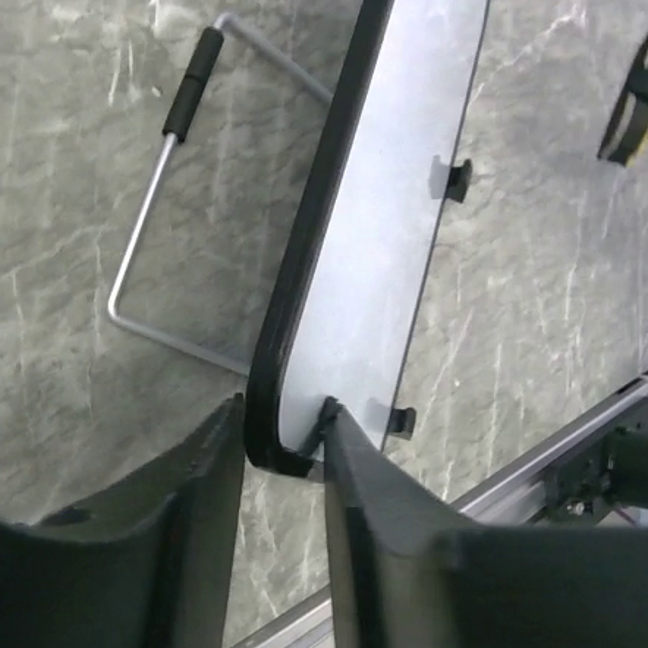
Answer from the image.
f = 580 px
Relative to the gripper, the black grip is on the left.
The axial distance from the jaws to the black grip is 0.184 m.
